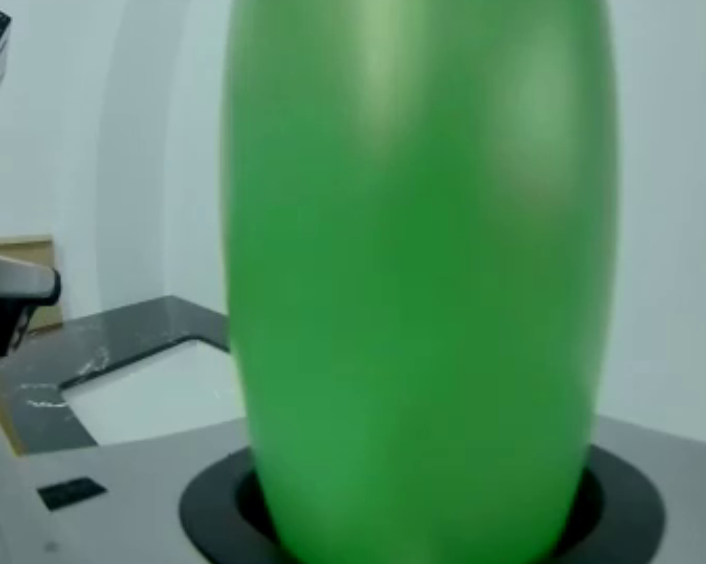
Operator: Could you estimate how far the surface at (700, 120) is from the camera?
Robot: 25.2 centimetres
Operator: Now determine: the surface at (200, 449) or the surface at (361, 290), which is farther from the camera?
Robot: the surface at (200, 449)
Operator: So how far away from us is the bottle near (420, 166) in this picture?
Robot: 3.5 centimetres
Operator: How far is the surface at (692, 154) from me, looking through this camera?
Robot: 27.4 centimetres
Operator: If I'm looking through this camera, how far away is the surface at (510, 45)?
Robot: 3.1 centimetres
